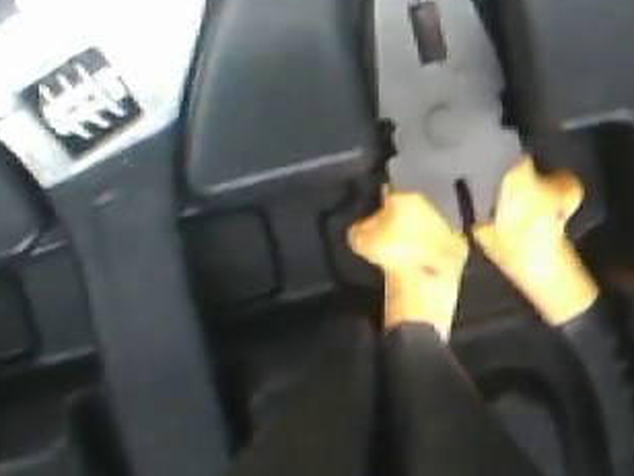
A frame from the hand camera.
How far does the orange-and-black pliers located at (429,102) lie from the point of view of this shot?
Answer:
0.190 meters
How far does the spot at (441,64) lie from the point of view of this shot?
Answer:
0.188 meters
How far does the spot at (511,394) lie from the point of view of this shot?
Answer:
0.211 meters
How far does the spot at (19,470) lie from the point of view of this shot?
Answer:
0.195 meters
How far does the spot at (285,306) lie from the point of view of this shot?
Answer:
0.204 meters
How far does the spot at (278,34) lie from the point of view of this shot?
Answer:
0.176 meters
